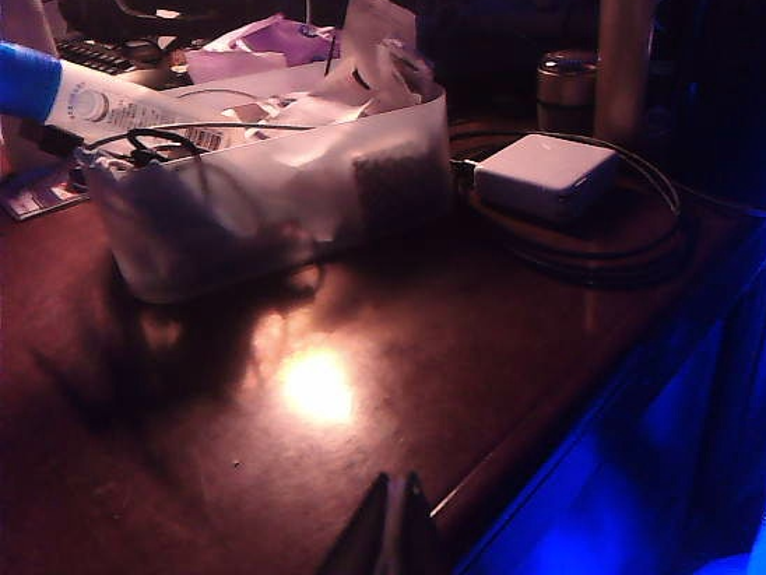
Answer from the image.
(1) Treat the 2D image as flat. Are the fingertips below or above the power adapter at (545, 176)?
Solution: below
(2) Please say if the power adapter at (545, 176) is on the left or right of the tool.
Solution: right
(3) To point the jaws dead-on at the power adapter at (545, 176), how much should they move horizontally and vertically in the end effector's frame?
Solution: right 6.3 cm, down 10.9 cm
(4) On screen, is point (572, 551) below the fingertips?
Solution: yes
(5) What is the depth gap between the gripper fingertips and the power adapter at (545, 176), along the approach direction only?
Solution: roughly 32.8 cm
